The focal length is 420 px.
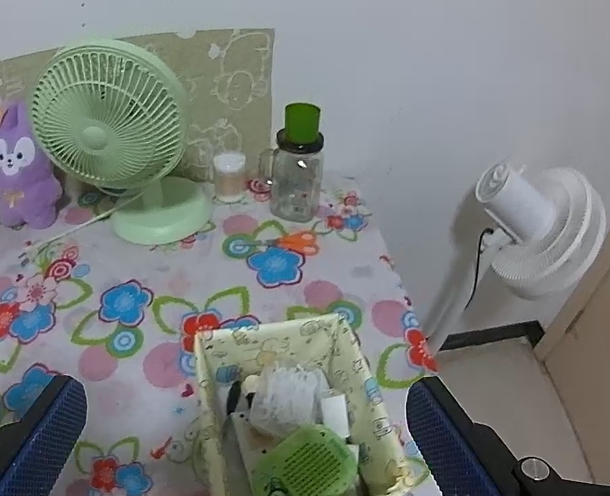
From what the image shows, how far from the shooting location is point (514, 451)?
3.644 feet

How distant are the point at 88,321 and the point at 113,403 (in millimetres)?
134

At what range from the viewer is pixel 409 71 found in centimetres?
69.4

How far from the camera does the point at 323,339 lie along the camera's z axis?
0.431 meters

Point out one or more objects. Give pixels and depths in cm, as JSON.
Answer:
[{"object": "floral-cloth table", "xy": [128, 344], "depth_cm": 47.7}, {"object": "purple plush rabbit", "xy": [23, 175], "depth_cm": 56.4}, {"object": "white floor fan", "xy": [546, 236], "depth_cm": 72.1}, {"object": "green desk fan", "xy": [114, 128], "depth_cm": 43.6}, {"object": "cotton swab jar", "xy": [230, 176], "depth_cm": 68.0}, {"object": "yellow-green fabric box", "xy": [374, 408], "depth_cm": 34.6}]

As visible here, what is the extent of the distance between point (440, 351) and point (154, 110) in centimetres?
127.4

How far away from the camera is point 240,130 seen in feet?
2.347

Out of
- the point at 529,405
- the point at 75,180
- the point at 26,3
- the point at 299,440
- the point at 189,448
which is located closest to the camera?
the point at 299,440

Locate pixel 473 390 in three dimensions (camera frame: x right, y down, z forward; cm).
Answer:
(58.9, 47.1, 128.1)

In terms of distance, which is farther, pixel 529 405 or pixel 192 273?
pixel 529 405

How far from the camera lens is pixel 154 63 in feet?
1.357

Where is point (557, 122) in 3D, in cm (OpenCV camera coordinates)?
(60.3, -29.4, 81.8)

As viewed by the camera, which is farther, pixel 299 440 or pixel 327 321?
pixel 327 321

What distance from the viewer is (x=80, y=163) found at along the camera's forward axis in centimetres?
47.2

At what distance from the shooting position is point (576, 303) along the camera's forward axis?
119.3 centimetres

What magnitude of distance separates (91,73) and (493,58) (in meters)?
0.702

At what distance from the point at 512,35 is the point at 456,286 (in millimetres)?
696

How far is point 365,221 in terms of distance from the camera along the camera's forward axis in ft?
2.309
